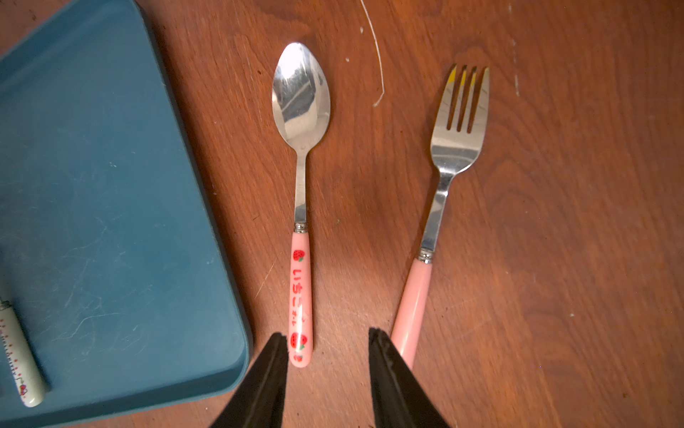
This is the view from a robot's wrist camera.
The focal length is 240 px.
Question: From the camera's view, does the gripper sit left or right of the spoon seen at (300,95)?
Answer: Right.

Question: Is the blue tray seen at (117,286) situated to the left of the gripper? Write 1 for yes and 0 for no.
Answer: 1

Question: Which vertical direction in the frame gets the blue tray seen at (117,286) over to the spoon seen at (300,95)?
Answer: Up.

